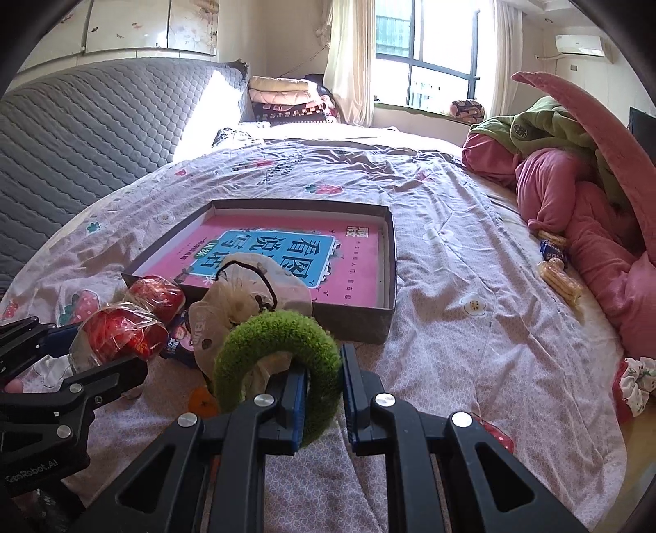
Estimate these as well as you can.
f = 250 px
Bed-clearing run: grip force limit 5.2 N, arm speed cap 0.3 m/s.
Distance of the spot near (176, 345) from camera < 90 mm? Format: JSON
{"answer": false}
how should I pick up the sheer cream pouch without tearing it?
light grip, lift slowly
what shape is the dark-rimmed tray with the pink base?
It's rectangular with a raised rim.
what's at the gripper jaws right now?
a fuzzy green ring
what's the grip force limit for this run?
5.2 N
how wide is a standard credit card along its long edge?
It's about 85.6 mm along the long edge.
